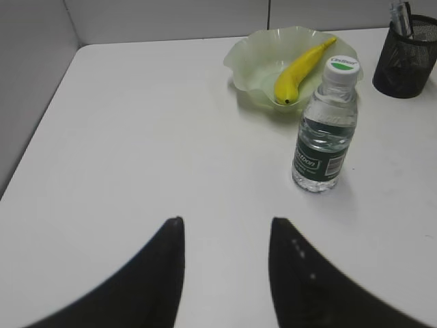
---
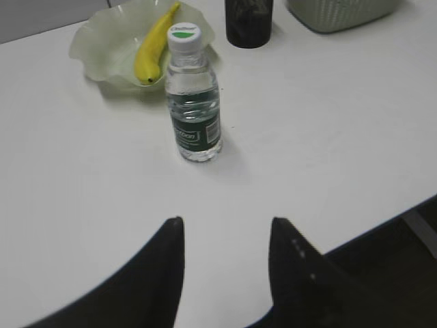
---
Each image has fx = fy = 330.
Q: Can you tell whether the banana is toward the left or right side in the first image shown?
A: right
